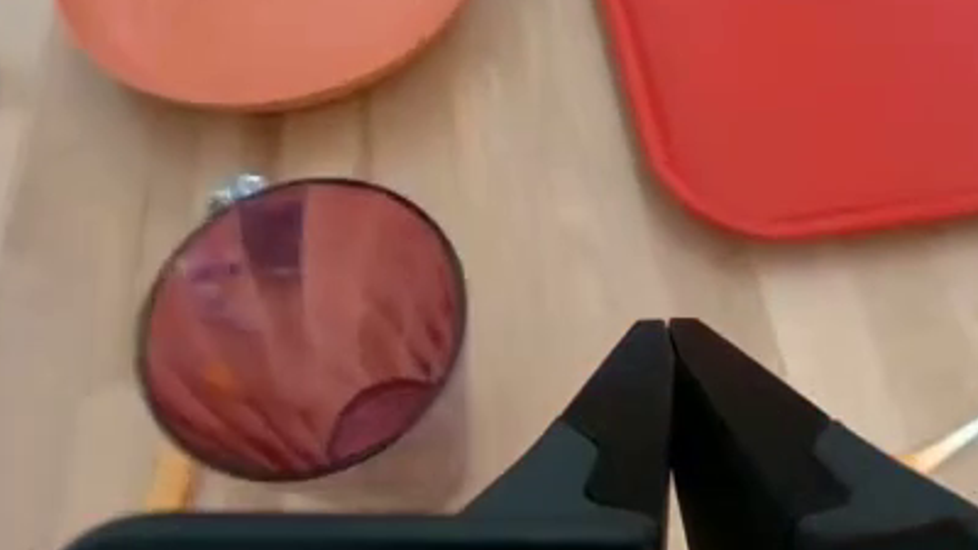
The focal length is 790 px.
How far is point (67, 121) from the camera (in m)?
0.424
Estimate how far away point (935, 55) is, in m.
0.465
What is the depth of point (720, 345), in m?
0.093
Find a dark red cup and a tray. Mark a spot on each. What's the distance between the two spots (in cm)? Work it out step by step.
Dark red cup: pixel (306, 299), depth ~ 24.7 cm
Tray: pixel (920, 50), depth ~ 46.6 cm
Difference in the image plane ~ 31.1 cm
Depth difference = 46.6 - 24.7 = 21.9 cm
Straight-line distance = sqrt(difference in the image plane**2 + depth difference**2) = sqrt(31.1**2 + 21.9**2) = 38.0 cm
